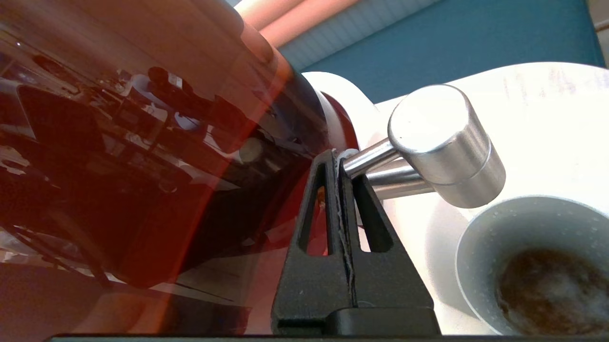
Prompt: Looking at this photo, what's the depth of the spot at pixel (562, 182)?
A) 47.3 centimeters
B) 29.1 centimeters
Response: B

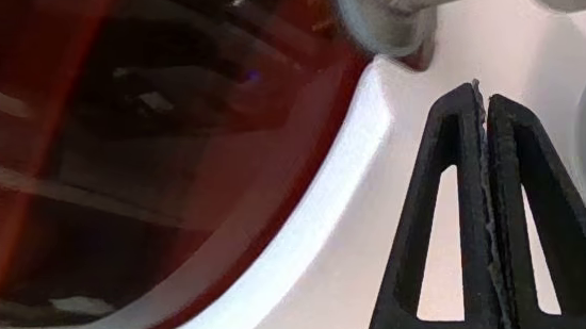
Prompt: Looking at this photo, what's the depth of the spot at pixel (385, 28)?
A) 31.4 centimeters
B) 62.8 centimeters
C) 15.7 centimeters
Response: C

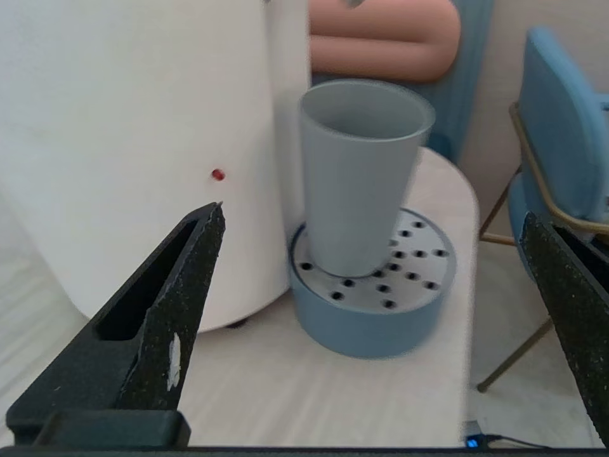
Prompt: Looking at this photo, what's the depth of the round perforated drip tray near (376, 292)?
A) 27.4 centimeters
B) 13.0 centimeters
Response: A

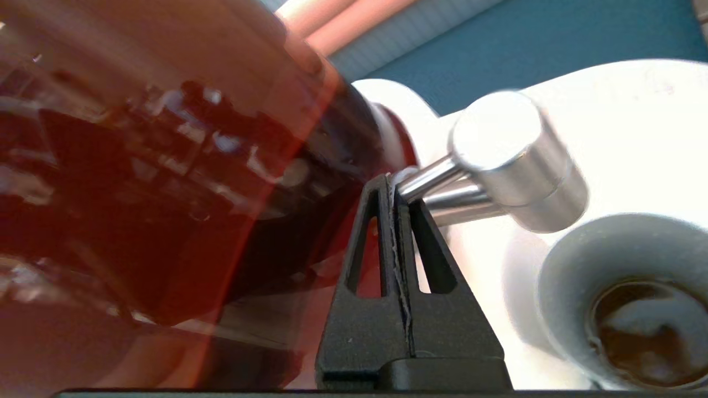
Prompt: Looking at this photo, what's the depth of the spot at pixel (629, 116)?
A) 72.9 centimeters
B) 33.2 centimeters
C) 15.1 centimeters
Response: B

